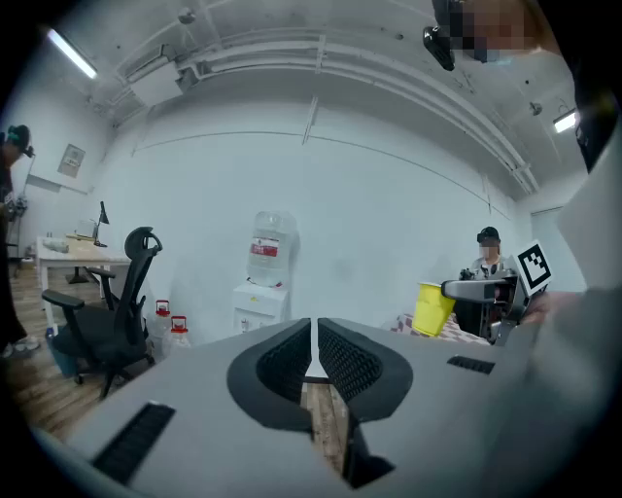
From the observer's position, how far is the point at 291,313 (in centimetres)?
97.4

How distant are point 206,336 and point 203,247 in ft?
2.411

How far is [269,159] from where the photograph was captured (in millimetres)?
1017

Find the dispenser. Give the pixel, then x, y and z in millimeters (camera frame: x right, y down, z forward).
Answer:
[259, 302], at (-262, 270, 693)

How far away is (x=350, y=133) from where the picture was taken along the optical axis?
1044mm

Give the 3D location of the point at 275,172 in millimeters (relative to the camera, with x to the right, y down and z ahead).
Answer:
(-273, -569, 1013)

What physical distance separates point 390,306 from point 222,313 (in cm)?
127.0

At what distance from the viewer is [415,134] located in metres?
1.065

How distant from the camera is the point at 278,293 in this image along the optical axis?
0.773m

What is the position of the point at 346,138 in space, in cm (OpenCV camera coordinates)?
(28.7, -91.6, 104.0)

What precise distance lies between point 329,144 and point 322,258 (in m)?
0.908

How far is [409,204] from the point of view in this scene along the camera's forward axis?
1.023m

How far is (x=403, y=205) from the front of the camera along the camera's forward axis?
1022 mm

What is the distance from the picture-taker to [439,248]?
1013 mm

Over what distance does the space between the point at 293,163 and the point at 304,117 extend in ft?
1.690
